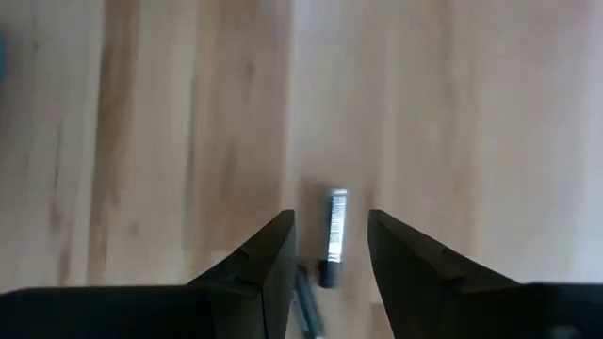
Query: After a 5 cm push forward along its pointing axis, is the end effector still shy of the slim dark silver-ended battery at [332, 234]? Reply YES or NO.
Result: NO
